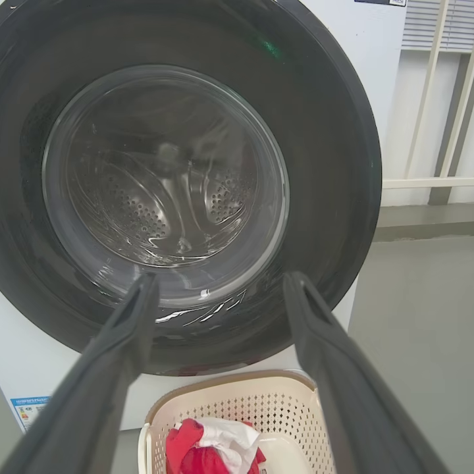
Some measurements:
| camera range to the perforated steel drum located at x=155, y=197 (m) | 0.465 |
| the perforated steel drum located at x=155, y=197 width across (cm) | 32.1 |
